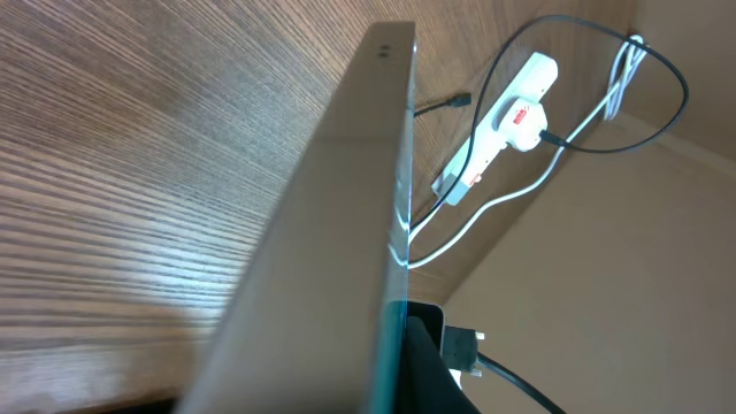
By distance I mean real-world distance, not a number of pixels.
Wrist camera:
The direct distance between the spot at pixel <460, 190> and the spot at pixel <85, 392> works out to 42.1 centimetres.
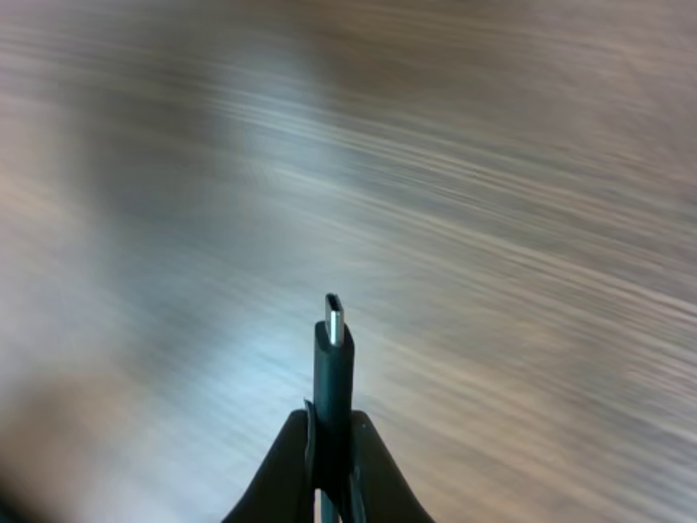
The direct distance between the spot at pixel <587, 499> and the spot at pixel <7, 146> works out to 31.6 centimetres.
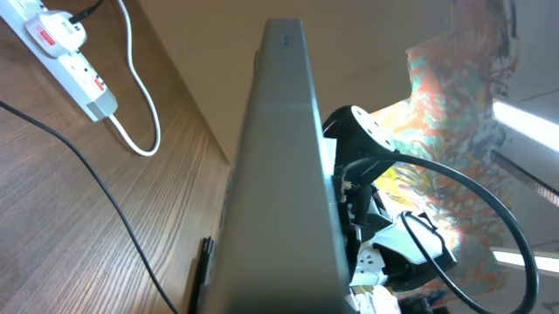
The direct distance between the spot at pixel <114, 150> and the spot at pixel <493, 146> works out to 304.2 centimetres.
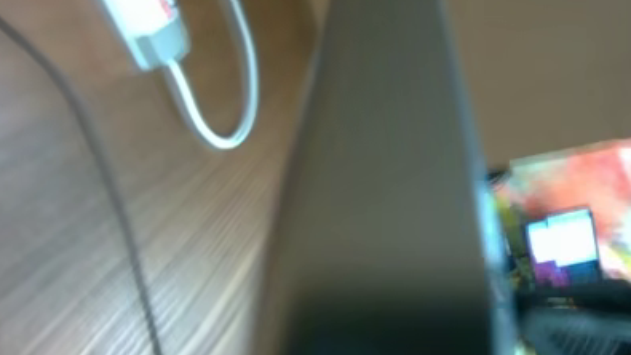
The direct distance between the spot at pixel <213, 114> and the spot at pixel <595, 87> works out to 57.2 centimetres.
